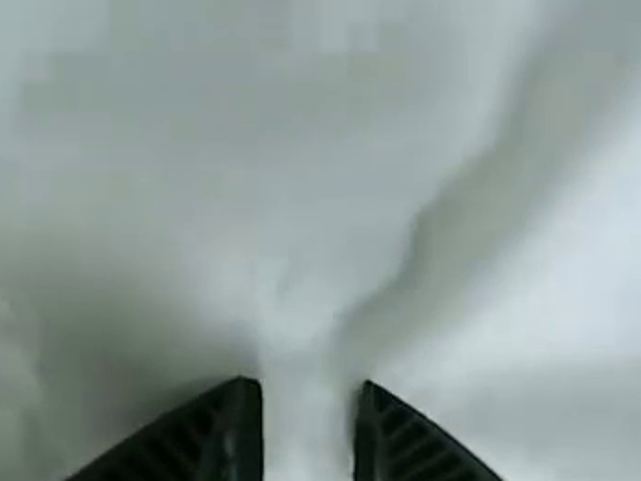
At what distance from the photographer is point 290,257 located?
12.8 cm

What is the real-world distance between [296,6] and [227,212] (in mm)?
31

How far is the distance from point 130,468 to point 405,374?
4.7 centimetres

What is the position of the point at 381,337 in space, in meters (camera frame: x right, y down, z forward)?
(0.010, 0.015, 0.132)

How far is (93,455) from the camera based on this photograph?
13.5 cm

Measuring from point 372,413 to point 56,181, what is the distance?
0.190 ft

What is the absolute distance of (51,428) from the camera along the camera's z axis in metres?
0.13

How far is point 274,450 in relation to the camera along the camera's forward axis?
5.38 inches

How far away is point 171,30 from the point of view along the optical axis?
11.8 centimetres

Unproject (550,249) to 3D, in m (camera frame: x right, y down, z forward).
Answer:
(0.035, 0.001, 0.129)

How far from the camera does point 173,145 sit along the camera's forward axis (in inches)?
4.83

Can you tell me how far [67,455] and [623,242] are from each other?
0.10 meters

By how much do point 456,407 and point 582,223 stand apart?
35mm

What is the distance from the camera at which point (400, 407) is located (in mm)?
125

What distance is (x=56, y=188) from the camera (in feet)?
0.41

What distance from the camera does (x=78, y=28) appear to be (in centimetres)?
11.7

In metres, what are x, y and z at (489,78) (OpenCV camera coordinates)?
(0.024, -0.023, 0.122)
